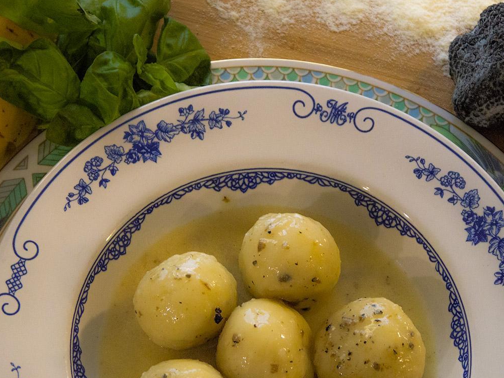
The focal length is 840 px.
Please verify whether the lens is less than 33 in from the potato dumpling at (369, 354). -> yes
Determine whether the spot at (347, 335) is located at a distance greater than 30 in from the camera. -> no
If I'm looking through this camera, how far away is the basil leaf at (30, 76)? Report lengths in inches. -> 13.8 in
Please estimate how far the potato dumpling at (369, 354) lies from the spot at (450, 118). Report lengths in inches. -> 5.1 in
What's the spatial distance between the basil leaf at (30, 76) and the spot at (309, 7)? Report lengths in inches. -> 5.9 in
depth from camera for the spot at (450, 118)
Report lengths in inches. -> 15.6 in
Camera-to-spot at (395, 25) range? Report lengths in inches. -> 16.4 in
